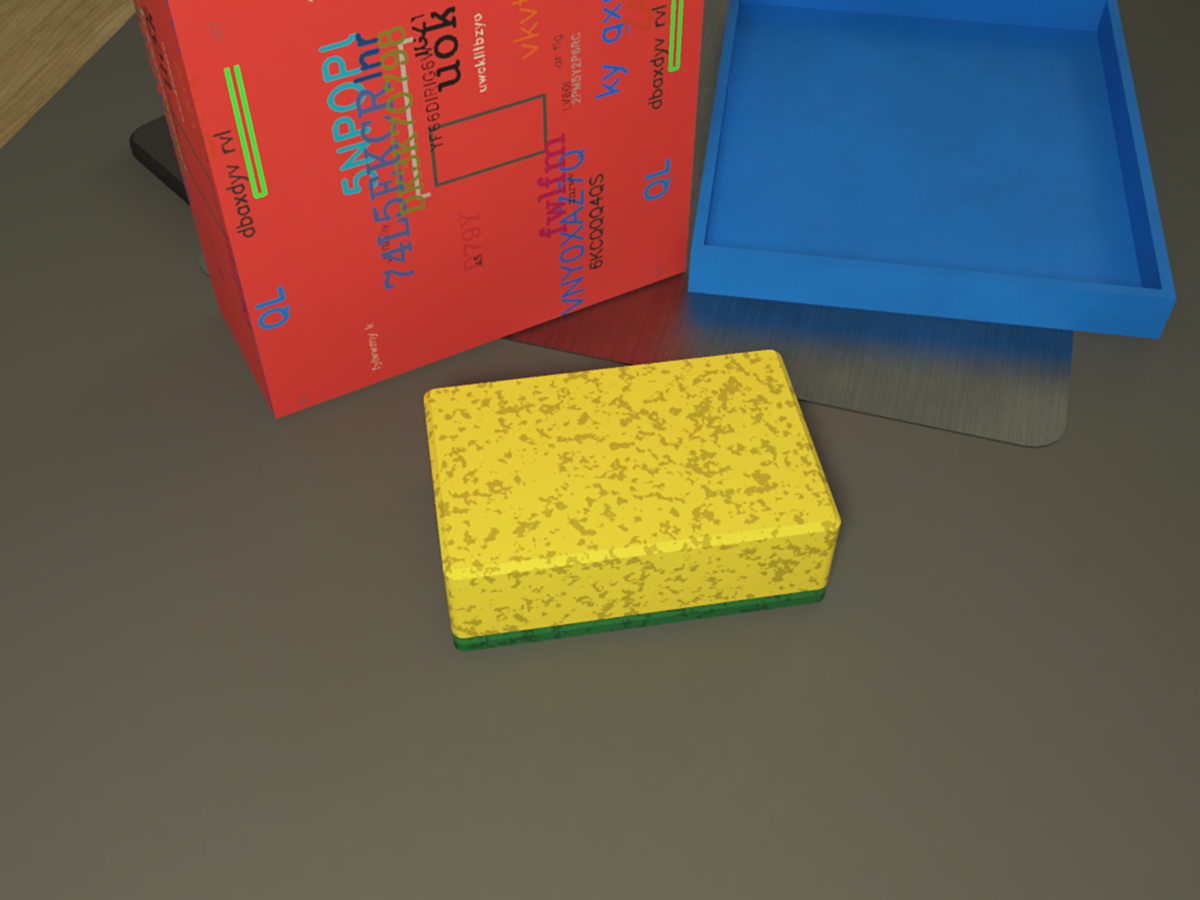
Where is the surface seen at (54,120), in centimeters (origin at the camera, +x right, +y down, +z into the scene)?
(-22.5, -13.6, 56.0)

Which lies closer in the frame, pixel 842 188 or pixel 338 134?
pixel 338 134

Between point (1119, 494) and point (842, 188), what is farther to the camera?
point (842, 188)

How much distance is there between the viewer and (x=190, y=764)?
14.42 inches

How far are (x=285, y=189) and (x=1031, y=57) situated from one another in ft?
1.16

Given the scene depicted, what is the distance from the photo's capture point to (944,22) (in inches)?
23.82

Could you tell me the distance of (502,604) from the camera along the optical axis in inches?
14.75

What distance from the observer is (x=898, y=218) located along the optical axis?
1.687ft

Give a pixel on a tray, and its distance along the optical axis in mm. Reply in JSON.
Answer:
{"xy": [933, 164], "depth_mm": 536}

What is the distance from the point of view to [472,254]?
0.44 metres

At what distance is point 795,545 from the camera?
377 mm

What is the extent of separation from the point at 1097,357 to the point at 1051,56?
182 mm

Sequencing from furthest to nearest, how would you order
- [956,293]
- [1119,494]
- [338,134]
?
[956,293], [1119,494], [338,134]

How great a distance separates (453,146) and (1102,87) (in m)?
0.31

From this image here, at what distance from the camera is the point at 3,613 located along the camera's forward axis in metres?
0.40

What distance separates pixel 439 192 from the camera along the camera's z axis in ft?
1.37

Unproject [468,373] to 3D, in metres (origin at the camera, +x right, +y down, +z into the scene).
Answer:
(-0.045, -0.026, 0.464)

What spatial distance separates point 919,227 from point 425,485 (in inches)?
8.47
